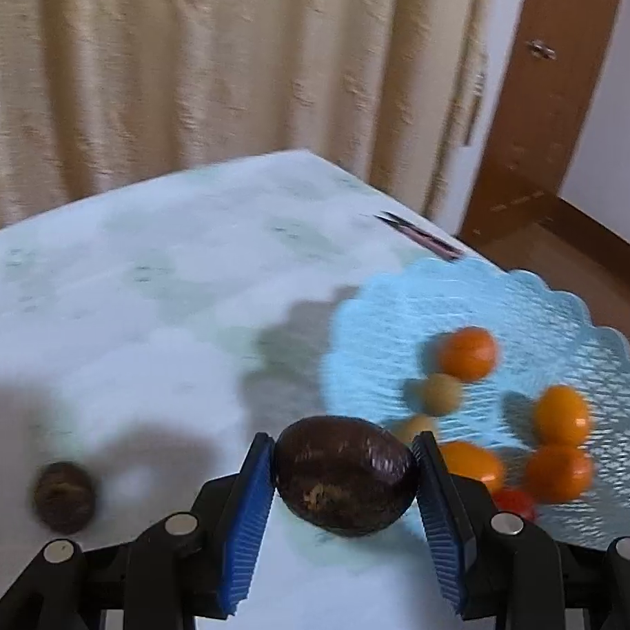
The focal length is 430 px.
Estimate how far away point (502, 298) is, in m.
0.295
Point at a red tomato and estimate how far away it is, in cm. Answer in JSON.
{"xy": [511, 500], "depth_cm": 18.3}
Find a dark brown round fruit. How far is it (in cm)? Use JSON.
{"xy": [346, 475], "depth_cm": 10.3}
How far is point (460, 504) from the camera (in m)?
0.082
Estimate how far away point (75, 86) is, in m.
0.394
